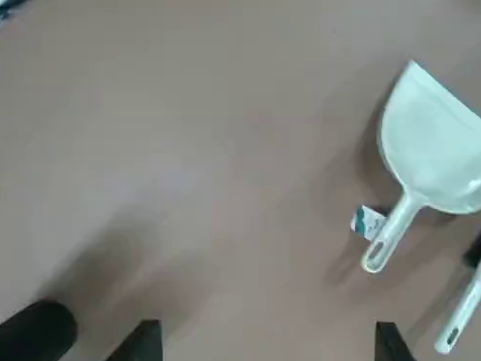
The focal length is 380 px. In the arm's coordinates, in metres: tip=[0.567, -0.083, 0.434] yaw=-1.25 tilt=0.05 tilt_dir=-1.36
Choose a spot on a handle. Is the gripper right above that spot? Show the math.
Handle: at (376, 256)
Going straight down, the gripper lands at: (275, 202)
Gap right in the image ≈ 0.141 m
Gap up in the image ≈ -0.068 m
Image right, in the arm's axes = (cos(yaw), sin(yaw)) = (cos(-1.25), sin(-1.25)) = (0.315, -0.949)
Image up, in the arm's axes = (-sin(yaw), cos(yaw)) = (0.949, 0.315)
Move = gap right × image right + gap up × image up = 0.141 × (0.315, -0.949) + (-0.068) × (0.949, 0.315) = (-0.020, -0.155) m
New position = tip + move = (0.567, -0.083) + (-0.020, -0.155) = (0.547, -0.238) m
Length of the move = √((-0.020)² + (-0.155)²) = 0.156 m
Lined up (within 0.02 m)? 0.156 ≥ 0.02, so no
